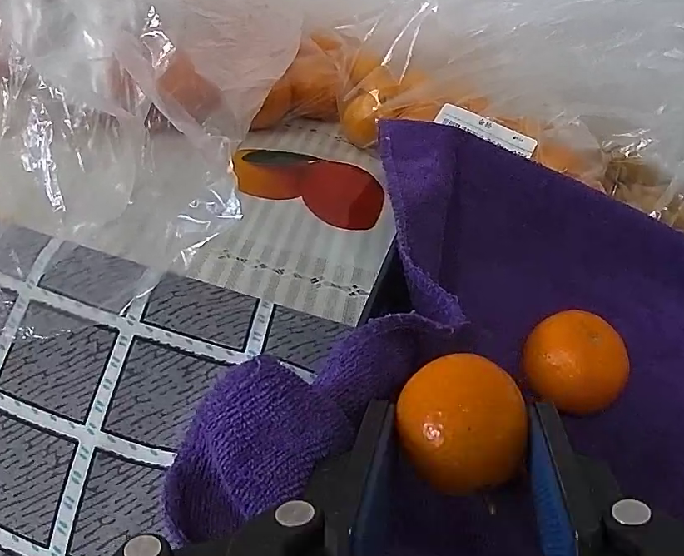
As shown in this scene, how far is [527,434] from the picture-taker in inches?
4.14

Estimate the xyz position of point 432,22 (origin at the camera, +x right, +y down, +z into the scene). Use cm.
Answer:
(4.6, -14.9, 26.8)

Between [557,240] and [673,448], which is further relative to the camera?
[557,240]

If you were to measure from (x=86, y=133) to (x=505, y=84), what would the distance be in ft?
0.745

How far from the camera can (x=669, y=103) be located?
0.277m

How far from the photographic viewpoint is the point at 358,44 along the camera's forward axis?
278 millimetres

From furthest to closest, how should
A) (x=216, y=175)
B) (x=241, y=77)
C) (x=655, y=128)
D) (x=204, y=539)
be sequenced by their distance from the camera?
(x=655, y=128), (x=241, y=77), (x=216, y=175), (x=204, y=539)

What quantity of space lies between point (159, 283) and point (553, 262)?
174 millimetres

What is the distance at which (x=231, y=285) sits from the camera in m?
0.186

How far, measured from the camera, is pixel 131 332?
0.158 m

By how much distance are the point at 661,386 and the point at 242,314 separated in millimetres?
176

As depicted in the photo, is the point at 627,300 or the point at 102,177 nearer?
the point at 102,177

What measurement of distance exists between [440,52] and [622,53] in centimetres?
11.9

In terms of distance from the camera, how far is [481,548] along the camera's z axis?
0.420ft

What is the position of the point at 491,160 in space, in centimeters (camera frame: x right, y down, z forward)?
(7.0, -5.7, 23.3)

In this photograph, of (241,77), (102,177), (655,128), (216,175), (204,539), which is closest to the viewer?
(204,539)

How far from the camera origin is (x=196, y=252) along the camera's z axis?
189mm

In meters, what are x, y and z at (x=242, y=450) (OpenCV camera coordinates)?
(-0.022, 0.036, 0.104)

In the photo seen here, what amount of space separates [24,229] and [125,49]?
88 millimetres

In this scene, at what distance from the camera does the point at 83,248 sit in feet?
0.560

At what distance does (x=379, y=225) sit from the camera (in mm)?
237

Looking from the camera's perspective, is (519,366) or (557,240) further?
(557,240)

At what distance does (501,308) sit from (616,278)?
78 mm
